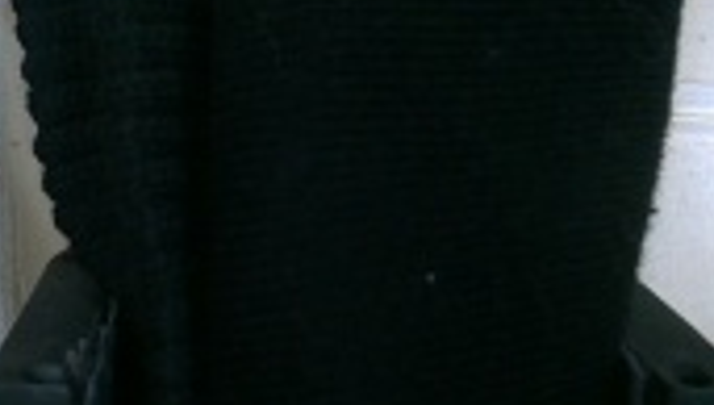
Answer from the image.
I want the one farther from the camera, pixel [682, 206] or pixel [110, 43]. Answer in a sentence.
When pixel [682, 206] and pixel [110, 43] are compared by camera distance, the farther is pixel [682, 206].
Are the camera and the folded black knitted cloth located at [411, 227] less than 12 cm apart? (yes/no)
yes
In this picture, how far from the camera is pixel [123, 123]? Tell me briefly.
The image puts pixel [123, 123] at a depth of 7.7 cm.
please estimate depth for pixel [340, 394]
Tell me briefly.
Along the camera's viewing axis, pixel [340, 394] is 7.2 cm out.
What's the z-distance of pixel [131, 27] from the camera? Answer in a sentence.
From where the picture was taken, pixel [131, 27] is about 7.6 cm away.
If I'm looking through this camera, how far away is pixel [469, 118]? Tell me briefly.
The camera is separated from pixel [469, 118] by 7.2 cm.
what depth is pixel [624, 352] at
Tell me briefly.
Pixel [624, 352] lies at roughly 8.2 cm from the camera.
